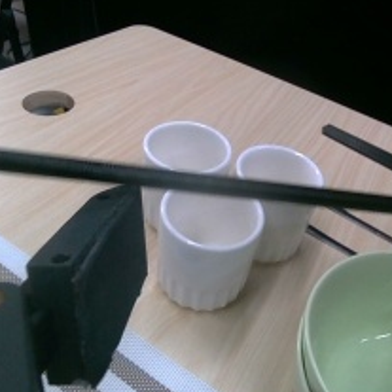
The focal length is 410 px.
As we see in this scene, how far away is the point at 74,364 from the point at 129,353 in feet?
0.643

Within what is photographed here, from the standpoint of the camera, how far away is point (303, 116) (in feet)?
1.587

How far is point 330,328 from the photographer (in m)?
0.222

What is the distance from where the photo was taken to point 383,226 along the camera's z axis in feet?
1.176

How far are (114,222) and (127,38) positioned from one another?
555 mm

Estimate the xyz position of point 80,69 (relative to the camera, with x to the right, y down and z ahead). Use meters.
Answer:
(-0.135, -0.150, 0.497)

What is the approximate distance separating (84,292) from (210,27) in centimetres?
126.1

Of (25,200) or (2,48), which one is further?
(2,48)

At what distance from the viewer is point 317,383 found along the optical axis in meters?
0.167

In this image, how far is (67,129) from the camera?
0.407 metres

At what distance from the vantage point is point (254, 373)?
9.81 inches

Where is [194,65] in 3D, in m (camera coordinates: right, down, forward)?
(-0.001, -0.175, 0.546)

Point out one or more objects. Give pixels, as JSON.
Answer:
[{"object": "chopstick", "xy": [124, 173]}]

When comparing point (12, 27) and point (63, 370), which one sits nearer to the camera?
point (63, 370)

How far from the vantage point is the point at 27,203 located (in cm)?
33.1

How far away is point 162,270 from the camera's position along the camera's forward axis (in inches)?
10.54

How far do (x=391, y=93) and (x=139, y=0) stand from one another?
857 millimetres

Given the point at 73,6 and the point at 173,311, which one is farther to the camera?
the point at 73,6
